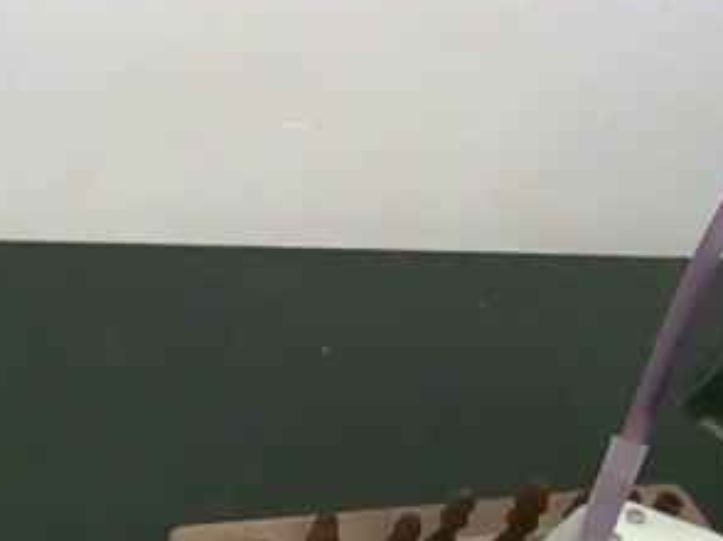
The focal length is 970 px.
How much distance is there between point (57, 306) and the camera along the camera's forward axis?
583mm

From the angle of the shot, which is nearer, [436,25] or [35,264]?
[35,264]

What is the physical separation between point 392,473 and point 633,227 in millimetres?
376

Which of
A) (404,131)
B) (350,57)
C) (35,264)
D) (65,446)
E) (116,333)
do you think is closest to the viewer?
(65,446)

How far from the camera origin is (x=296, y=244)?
72.9 centimetres

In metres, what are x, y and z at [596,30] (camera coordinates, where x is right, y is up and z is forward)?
(0.158, 0.161, 0.693)

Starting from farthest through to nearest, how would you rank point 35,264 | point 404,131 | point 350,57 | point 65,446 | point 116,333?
1. point 404,131
2. point 350,57
3. point 35,264
4. point 116,333
5. point 65,446

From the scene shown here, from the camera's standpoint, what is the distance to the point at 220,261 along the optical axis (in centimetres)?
65.7

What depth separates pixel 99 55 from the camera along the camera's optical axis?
0.60 m

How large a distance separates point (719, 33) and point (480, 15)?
18.3cm

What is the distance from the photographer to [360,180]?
71.0 cm

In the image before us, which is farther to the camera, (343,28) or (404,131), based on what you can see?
(404,131)

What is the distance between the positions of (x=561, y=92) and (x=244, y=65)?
0.759 feet

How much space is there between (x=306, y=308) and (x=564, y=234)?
26.0cm

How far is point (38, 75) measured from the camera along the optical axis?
597mm

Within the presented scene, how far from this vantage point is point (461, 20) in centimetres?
66.0

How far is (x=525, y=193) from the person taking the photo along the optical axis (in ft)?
2.49

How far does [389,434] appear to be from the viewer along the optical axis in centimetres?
55.6

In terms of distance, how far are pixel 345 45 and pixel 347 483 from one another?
28.9 centimetres

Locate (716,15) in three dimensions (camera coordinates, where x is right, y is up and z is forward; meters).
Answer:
(0.244, 0.174, 0.713)

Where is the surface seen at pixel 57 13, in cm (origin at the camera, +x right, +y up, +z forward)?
(-18.2, 15.3, 57.9)

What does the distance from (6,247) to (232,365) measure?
0.586 feet

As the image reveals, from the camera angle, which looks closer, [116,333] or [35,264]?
[116,333]
